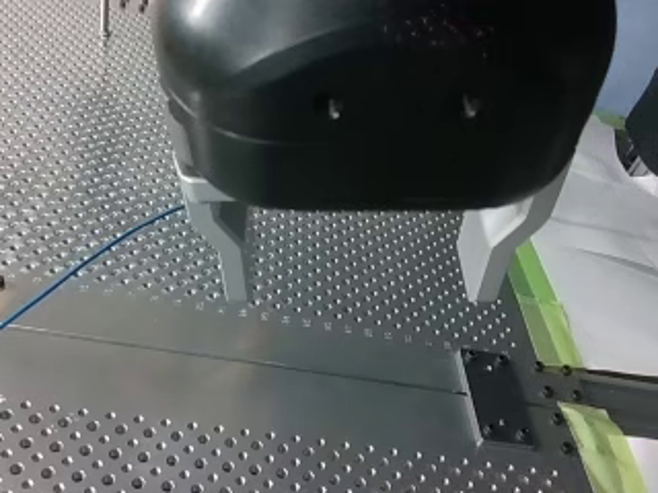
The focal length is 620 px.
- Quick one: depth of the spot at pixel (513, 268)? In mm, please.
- The spot at pixel (513, 268) sits 726 mm from the camera.
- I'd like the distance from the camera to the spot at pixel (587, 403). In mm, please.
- In camera coordinates, the spot at pixel (587, 403) has a depth of 596 mm.
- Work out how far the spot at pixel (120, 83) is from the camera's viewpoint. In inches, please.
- The camera sees the spot at pixel (120, 83) at a depth of 32.1 in.
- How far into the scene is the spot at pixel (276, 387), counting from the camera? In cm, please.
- Relative to the camera, the spot at pixel (276, 387) sits at a depth of 51.3 cm.
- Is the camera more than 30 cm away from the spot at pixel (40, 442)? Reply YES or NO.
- YES
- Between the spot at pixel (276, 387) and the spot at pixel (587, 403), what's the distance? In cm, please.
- Between the spot at pixel (276, 387) and the spot at pixel (587, 403), the distance is 30.1 cm.
